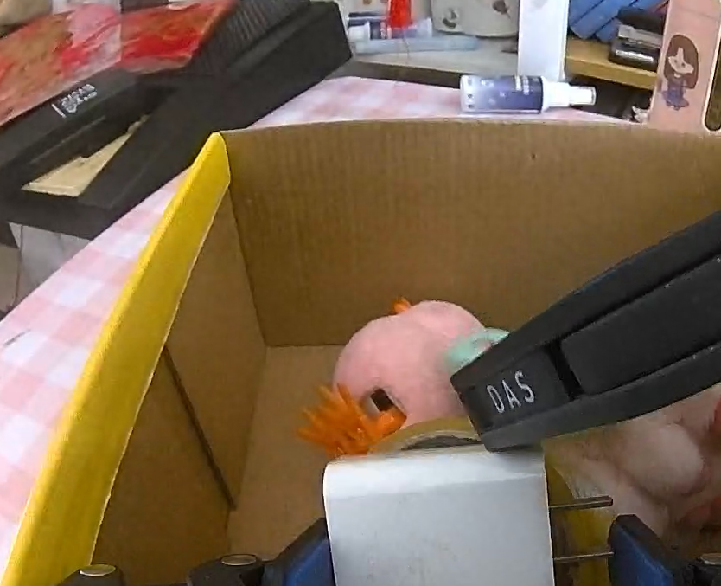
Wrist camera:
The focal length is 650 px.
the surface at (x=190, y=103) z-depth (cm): 54
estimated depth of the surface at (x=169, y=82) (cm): 56
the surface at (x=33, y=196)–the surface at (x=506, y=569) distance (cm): 52
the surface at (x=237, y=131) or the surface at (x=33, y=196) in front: surface at (x=237, y=131)
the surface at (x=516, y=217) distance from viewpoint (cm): 27
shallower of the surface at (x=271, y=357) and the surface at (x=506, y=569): surface at (x=506, y=569)
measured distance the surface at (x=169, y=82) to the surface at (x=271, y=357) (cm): 36
